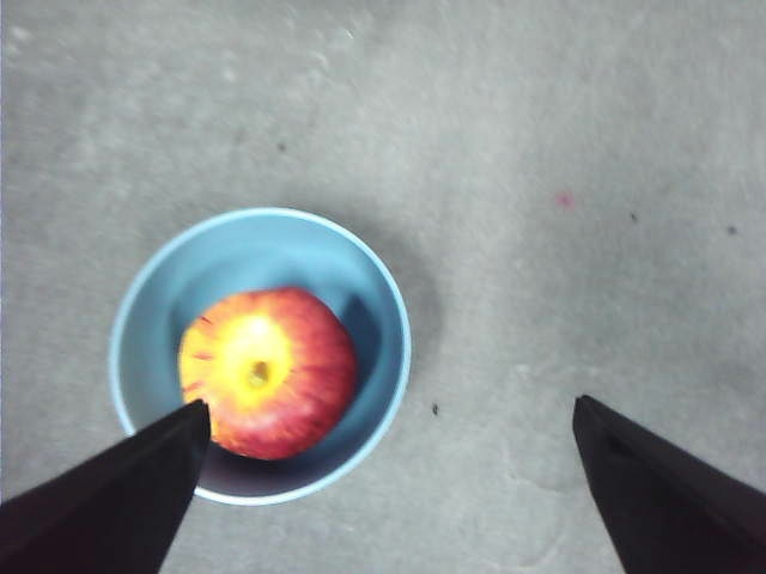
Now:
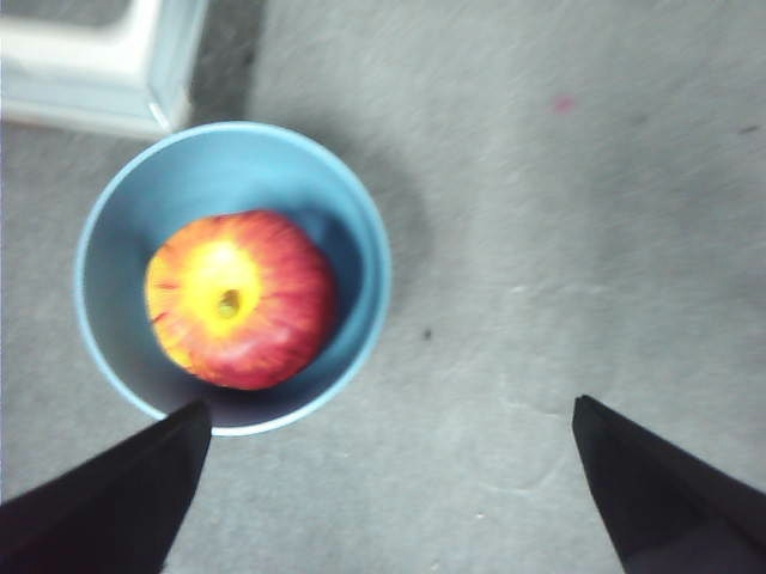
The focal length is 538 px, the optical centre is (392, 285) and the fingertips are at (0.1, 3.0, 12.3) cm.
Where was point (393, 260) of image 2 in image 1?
[411, 337]
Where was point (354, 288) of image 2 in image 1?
[371, 363]
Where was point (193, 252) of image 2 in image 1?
[229, 326]
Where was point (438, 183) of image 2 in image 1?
[449, 267]
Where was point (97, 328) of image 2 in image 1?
[128, 395]
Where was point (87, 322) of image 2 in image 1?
[119, 389]
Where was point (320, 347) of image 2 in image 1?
[337, 419]
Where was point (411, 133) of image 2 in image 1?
[426, 220]
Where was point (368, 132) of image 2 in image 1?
[386, 217]
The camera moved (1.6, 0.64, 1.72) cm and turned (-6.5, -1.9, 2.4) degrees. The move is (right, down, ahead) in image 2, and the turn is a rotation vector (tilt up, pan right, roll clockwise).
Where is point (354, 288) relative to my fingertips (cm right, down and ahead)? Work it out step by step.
In image 1: (371, 363)
Lens distortion: small
Without the rotation = (371, 363) rotated by (6.5, 1.9, -2.4) degrees = (391, 302)
Disparity in x = 391 - 354 = 37 px
Pixels from centre = 391 - 392 = -1 px
Depth = (focal length * move right - pixels from centre * move ahead) / disparity = (538 * 1.6 - (-1) * 1.72) / 37 = (860.8 - (-1.72)) / 37 = 862.52 / 37 = 23.3 cm
Right of the camera = (x - centre x) * depth / focal length = (354 - 392) * 23.3 / 538 = -1.6 cm
Down from the camera = (y - centre y) * depth / focal length = (288 - 285) * 23.3 / 538 = 0.1 cm
From the fingertips = (right, down, depth) - fingertips = (-1.6, 0.1, 23.3) - (0.1, 3.0, 12.3) = (-1.7, -2.9, 11.0) cm
Is that point where the fingertips would close? no
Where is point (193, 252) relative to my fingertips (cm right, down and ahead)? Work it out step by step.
In image 1: (229, 326)
Lens distortion: small
Without the rotation = (229, 326) rotated by (6.5, 1.9, -2.4) degrees = (249, 271)
Disparity in x = 249 - 193 = 56 px
Pixels from centre = 249 - 392 = -143 px
Depth = (focal length * move right - pixels from centre * move ahead) / disparity = (538 * 1.6 - (-143) * 1.72) / 56 = (860.8 - (-245.96)) / 56 = 1106.76 / 56 = 19.8 cm
Right of the camera = (x - centre x) * depth / focal length = (193 - 392) * 19.8 / 538 = -7.3 cm
Down from the camera = (y - centre y) * depth / focal length = (252 - 285) * 19.8 / 538 = -1.2 cm
From the fingertips = (right, down, depth) - fingertips = (-7.3, -1.2, 19.8) - (0.1, 3.0, 12.3) = (-7.4, -4.2, 7.5) cm
Is that point where the fingertips would close? no
